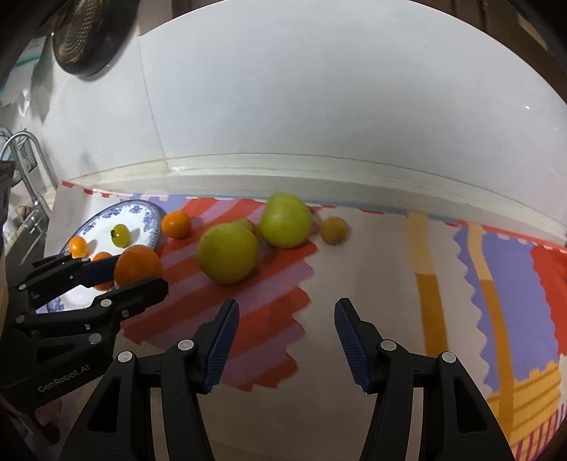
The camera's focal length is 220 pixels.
Input: Does moving the orange at (138, 263) leftward, as the camera sees it, eat into the gap between it and the yellow-green fruit at (227, 250)?
Output: no
Input: If this photo were printed on thin paper, held up to a light and viewed from the back, on which side would the orange at (138, 263) be: right or left?
Output: right
